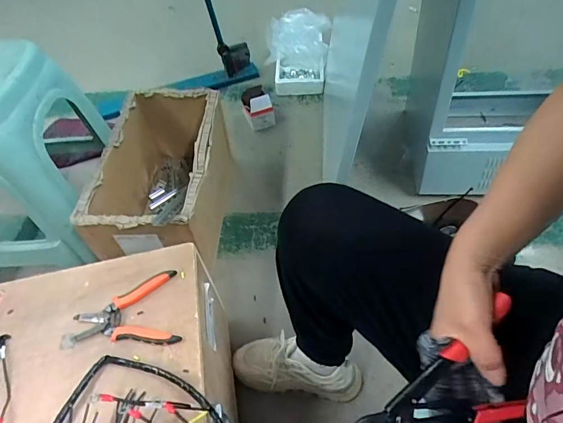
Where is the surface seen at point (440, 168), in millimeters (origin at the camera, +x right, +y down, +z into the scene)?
(401, -108, 1010)

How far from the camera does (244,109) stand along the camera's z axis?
51.86 inches

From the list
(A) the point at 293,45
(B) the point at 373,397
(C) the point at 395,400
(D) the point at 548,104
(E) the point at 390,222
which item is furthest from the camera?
(A) the point at 293,45

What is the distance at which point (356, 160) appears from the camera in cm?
121.2

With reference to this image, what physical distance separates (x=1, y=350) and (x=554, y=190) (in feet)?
2.406

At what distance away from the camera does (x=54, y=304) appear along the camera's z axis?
64.2 cm

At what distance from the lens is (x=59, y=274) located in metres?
0.668

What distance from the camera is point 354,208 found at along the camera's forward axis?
20.38 inches

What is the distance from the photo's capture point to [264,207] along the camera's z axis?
1124 millimetres

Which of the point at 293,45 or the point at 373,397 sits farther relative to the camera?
the point at 293,45

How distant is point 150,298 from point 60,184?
1.306 ft

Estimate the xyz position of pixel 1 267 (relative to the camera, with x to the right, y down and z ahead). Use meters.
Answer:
(-0.661, 0.132, 0.947)

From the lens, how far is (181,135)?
45.78 inches

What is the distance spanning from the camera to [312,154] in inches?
52.72

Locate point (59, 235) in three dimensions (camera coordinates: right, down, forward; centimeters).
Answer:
(-49.5, 5.3, 89.3)

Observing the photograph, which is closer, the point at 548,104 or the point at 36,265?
the point at 548,104

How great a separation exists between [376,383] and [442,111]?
2.101ft

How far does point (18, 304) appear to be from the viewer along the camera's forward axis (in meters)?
0.640

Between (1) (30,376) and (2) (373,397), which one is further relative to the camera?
(2) (373,397)

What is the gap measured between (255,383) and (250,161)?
676mm

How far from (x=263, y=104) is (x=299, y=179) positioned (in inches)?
11.04

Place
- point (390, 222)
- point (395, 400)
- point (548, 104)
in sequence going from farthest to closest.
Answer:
point (390, 222), point (548, 104), point (395, 400)

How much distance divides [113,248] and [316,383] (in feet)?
1.655
